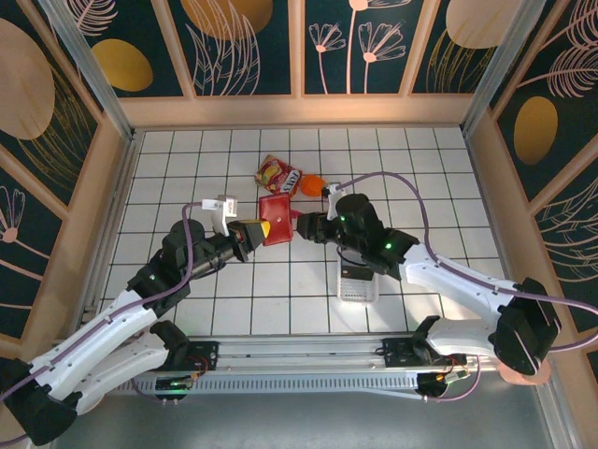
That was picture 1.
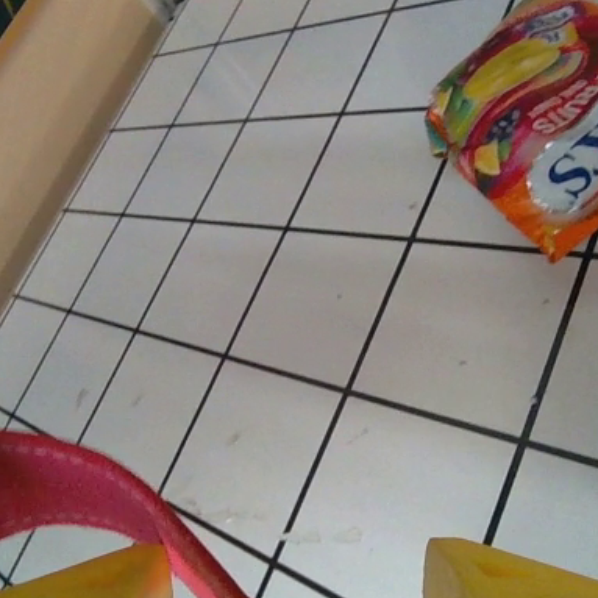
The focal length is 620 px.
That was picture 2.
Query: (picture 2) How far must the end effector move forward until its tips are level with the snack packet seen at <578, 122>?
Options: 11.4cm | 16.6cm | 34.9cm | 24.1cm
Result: 24.1cm
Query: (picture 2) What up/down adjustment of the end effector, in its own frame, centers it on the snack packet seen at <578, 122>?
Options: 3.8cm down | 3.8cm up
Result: 3.8cm up
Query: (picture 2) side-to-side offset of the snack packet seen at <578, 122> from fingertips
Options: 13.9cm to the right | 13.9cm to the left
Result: 13.9cm to the right
